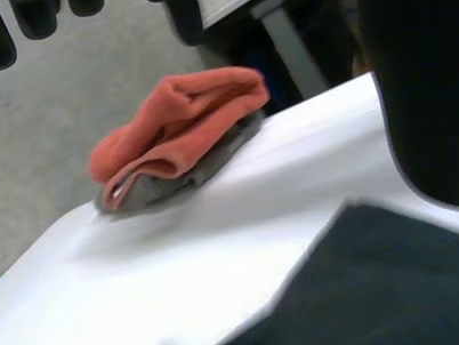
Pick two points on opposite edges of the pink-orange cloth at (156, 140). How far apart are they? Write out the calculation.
Actual size ≈ 23.8 cm
Endpoints: (104, 187), (241, 67)
Size in the image = √((241 − 104)² + (187 − 67)²) = 182 px
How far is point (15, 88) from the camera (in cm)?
94.3
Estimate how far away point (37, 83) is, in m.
0.996
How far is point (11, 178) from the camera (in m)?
0.862
